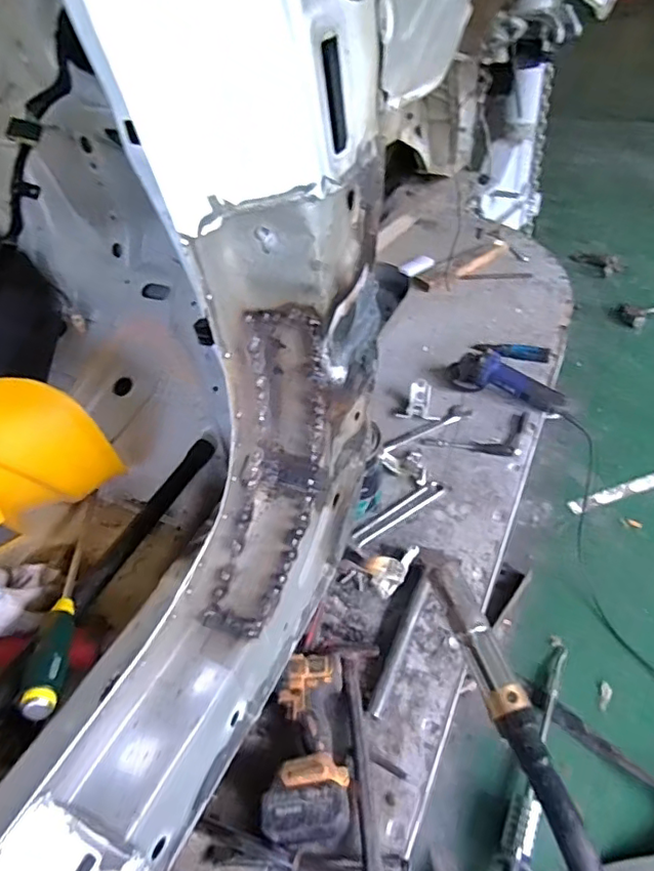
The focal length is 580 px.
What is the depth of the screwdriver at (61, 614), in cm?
61.4
